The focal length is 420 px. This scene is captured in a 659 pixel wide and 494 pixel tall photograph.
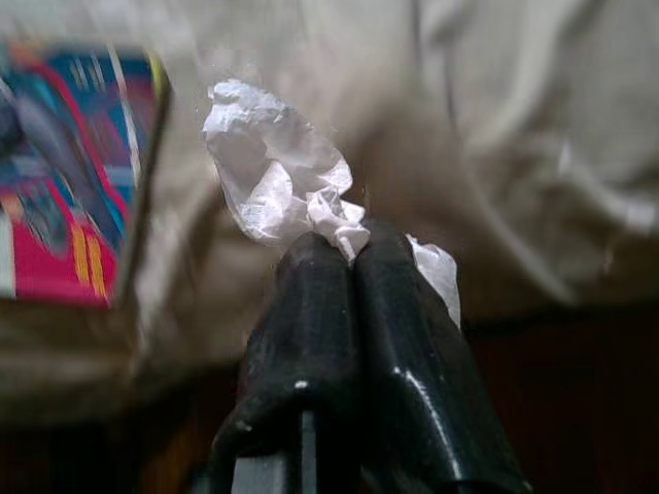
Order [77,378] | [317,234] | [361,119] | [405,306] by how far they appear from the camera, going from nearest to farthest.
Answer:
[405,306] → [317,234] → [361,119] → [77,378]

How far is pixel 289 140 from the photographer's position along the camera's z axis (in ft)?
0.34

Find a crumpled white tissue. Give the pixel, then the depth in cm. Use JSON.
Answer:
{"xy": [273, 166], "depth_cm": 10.3}

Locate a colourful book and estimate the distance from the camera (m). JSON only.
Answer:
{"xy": [72, 175], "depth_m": 0.209}

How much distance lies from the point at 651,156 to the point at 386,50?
169mm

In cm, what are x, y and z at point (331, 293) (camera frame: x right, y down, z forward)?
(0.0, 0.7, 6.2)

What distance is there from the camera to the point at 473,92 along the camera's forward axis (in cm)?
23.4

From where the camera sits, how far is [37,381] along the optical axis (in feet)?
0.83

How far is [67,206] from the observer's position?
206 mm

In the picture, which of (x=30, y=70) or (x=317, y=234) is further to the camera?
(x=30, y=70)

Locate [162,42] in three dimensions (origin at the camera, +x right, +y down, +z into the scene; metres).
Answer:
(-0.096, -0.117, 0.234)

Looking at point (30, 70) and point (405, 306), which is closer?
point (405, 306)

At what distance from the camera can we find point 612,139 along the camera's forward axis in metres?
0.24

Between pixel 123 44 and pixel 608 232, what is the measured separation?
1.001 ft

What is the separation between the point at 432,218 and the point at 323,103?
89mm

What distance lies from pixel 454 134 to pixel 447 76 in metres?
0.04

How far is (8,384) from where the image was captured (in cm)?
25.0

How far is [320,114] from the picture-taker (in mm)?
221

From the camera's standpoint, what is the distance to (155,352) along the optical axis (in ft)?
0.81
